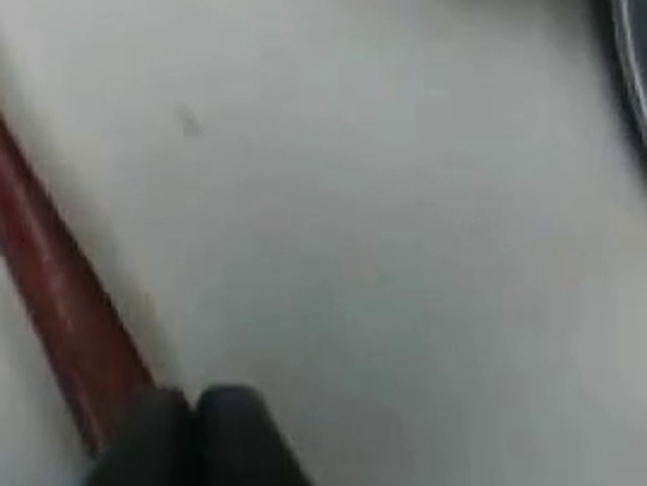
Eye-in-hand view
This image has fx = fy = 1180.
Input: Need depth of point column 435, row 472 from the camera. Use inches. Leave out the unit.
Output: 9.4
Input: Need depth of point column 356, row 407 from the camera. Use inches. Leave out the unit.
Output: 8.8
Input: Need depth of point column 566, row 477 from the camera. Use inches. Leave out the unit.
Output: 10.4
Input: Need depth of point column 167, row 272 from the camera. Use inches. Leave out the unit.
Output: 7.5
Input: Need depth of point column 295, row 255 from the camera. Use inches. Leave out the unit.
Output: 8.1
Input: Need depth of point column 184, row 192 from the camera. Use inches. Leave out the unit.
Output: 7.5
